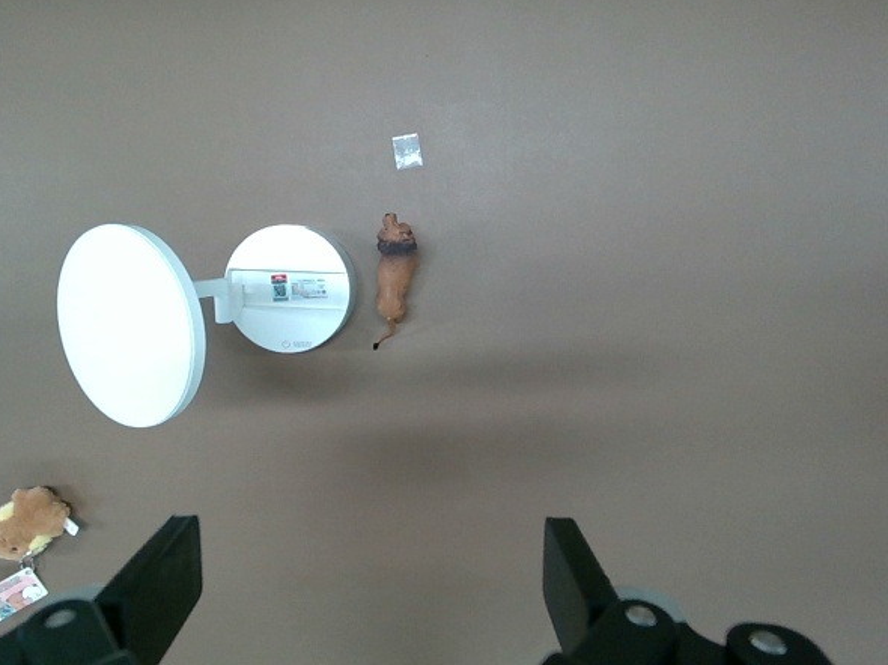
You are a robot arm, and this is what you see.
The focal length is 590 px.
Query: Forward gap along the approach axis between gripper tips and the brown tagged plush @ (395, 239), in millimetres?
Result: About 326 mm.
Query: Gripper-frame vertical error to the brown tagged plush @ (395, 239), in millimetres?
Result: The brown tagged plush @ (395, 239) is 92 mm up.
